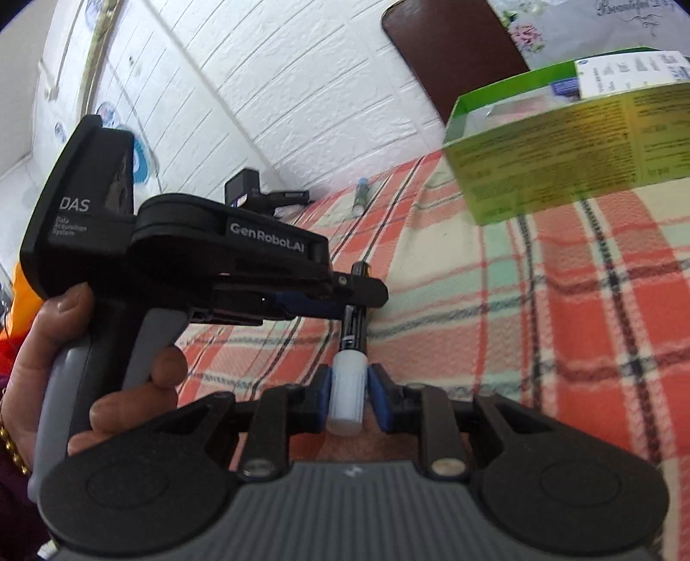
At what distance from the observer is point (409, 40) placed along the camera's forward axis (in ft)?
1.18

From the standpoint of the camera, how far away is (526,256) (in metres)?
0.17

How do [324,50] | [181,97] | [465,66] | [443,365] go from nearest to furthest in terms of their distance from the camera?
[443,365] < [465,66] < [324,50] < [181,97]

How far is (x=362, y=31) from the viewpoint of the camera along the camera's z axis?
0.38 m

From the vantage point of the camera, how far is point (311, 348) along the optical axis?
0.23 meters

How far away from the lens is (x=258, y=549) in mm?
35

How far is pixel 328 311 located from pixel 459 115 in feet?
0.80

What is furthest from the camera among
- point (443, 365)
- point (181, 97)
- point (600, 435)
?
point (181, 97)

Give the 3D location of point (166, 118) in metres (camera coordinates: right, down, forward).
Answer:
(-0.474, -0.458, 0.621)

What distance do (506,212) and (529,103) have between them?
124 mm

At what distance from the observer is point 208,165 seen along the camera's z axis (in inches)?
27.06

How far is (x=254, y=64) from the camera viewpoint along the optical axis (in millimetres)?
472

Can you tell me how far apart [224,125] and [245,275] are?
638 mm

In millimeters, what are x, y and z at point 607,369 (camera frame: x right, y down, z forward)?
(100, 28, 95)

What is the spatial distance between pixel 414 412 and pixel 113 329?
0.12 m

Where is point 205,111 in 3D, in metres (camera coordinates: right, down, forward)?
(-0.334, -0.421, 0.580)

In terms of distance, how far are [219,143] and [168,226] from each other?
677mm

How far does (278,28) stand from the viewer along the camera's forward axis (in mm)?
410

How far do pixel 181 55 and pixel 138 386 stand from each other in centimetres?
74.8

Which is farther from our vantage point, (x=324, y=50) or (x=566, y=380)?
(x=324, y=50)

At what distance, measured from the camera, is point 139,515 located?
0.118 feet

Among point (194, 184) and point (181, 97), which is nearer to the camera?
point (181, 97)

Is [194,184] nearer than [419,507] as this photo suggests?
No
